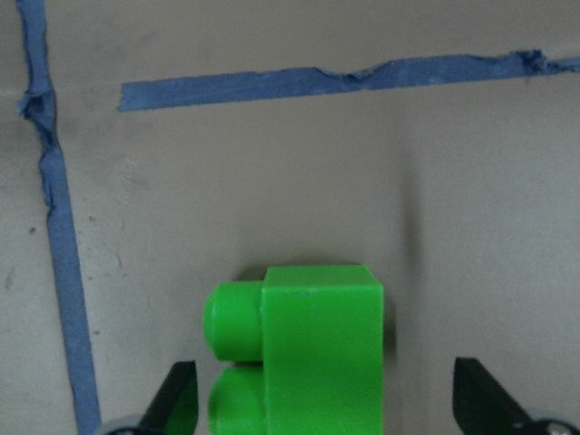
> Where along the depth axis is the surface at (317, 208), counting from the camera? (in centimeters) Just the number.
15.8
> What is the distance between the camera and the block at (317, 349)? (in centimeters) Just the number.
13.1
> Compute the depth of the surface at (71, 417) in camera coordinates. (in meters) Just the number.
0.168
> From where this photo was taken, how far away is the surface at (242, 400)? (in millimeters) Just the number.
139
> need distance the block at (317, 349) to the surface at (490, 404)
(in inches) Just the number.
2.0
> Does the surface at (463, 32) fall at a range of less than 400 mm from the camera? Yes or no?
Yes
